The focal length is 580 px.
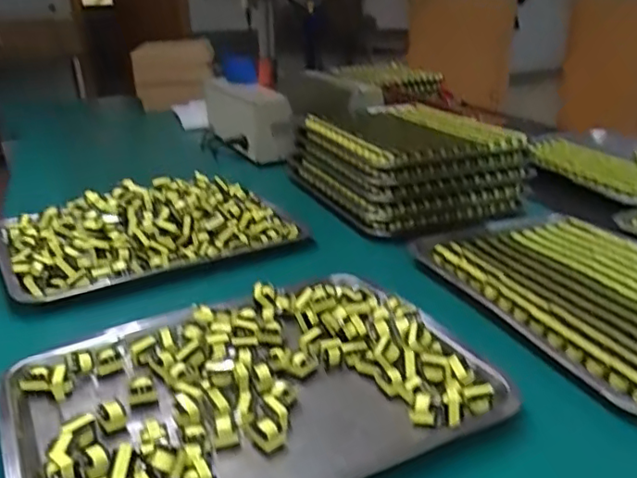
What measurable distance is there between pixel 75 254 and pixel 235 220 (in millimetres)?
220

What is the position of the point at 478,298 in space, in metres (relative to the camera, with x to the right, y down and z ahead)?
(0.182, 0.068, 0.662)

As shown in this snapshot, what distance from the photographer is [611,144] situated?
1.294 m

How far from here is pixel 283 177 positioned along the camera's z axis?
3.853ft

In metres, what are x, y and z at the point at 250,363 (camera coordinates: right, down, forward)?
(-0.063, 0.115, 0.534)

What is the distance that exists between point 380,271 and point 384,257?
0.024 metres

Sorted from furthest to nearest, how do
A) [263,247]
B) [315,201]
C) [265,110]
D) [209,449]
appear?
1. [265,110]
2. [315,201]
3. [263,247]
4. [209,449]

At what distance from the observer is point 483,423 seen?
44.3cm

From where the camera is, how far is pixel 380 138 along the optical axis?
1.162 m

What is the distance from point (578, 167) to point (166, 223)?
73.8 cm

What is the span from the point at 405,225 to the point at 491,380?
0.379 m

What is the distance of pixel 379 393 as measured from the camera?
516 millimetres

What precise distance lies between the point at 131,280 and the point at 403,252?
0.364 m

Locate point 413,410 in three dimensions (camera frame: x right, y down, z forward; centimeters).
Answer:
(7.8, 14.0, 47.3)

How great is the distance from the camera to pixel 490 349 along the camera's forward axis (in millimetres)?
639

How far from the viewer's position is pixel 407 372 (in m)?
0.504

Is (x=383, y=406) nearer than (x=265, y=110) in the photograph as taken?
Yes

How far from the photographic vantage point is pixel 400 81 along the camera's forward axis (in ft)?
5.443

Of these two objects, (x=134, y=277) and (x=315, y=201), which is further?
(x=315, y=201)

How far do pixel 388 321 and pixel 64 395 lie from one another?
29.7 cm

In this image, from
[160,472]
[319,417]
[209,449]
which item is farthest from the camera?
[319,417]

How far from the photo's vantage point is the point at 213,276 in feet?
2.404

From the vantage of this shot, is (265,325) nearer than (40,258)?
Yes
